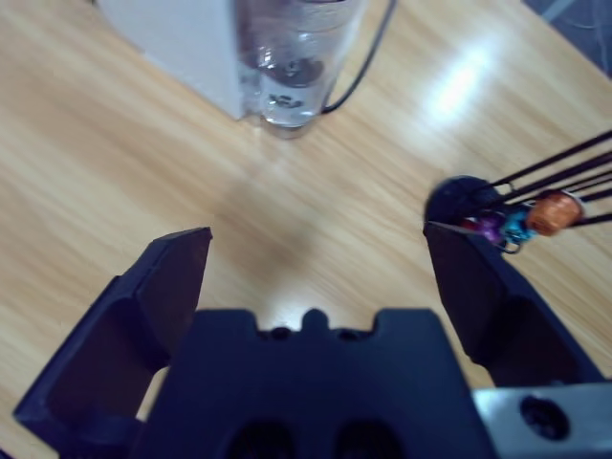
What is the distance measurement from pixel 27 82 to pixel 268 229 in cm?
29.2

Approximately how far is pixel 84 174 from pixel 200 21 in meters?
0.190

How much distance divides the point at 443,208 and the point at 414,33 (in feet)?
0.777

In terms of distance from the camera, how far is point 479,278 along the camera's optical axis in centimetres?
8.4

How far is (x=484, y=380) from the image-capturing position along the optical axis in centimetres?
31.2

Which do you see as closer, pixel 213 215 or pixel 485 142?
pixel 213 215

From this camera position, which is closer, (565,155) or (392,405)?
(392,405)

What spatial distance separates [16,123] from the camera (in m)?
0.273

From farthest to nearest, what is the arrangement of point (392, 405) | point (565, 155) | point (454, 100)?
1. point (454, 100)
2. point (565, 155)
3. point (392, 405)

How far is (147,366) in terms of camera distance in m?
0.083

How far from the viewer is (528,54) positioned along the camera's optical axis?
0.397 m

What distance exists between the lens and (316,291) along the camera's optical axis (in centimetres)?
30.5

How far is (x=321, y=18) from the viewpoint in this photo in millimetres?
170

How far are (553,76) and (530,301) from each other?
51.1cm

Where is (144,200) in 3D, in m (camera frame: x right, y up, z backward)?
(-0.171, 0.043, -0.286)

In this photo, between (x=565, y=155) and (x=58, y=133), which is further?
(x=58, y=133)

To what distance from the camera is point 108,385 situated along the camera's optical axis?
0.066 m

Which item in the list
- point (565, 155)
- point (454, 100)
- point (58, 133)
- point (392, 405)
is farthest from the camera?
point (454, 100)

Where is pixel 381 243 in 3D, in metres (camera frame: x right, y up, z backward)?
(0.076, -0.001, -0.324)

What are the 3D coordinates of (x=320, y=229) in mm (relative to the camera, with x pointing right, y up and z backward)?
(7, 15, -314)

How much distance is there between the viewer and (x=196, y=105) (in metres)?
0.307

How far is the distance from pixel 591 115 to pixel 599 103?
3.1 cm

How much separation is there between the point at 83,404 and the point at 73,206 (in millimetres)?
294
